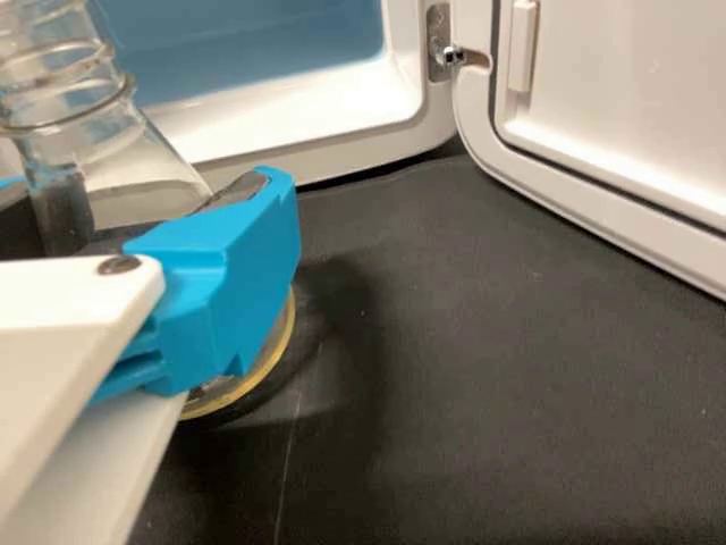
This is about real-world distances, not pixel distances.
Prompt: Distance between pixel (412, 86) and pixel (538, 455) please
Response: approx. 200 mm

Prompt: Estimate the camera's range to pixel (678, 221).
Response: approx. 167 mm

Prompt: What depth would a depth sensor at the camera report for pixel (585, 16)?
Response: approx. 168 mm

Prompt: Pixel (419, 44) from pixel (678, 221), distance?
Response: approx. 142 mm

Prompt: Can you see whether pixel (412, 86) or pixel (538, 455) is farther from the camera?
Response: pixel (412, 86)

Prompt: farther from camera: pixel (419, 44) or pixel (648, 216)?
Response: pixel (419, 44)

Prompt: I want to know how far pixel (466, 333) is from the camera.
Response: approx. 180 mm

